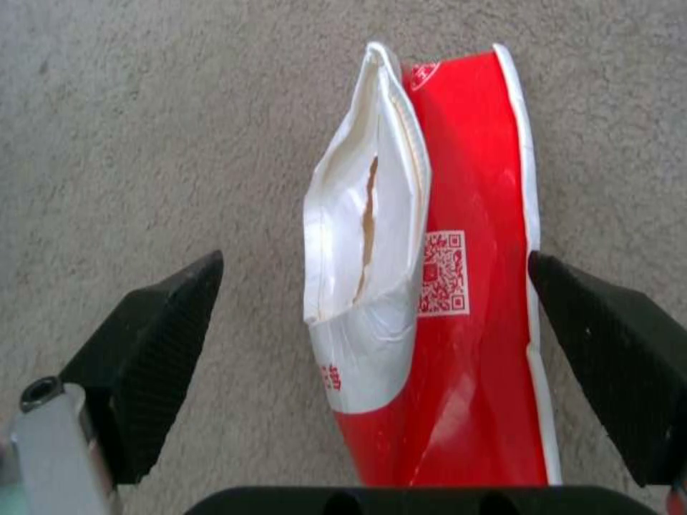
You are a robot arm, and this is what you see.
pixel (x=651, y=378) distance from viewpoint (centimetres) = 7.5
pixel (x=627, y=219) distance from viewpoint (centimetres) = 13.8
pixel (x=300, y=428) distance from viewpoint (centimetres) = 14.5
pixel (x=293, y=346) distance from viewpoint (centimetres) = 15.2
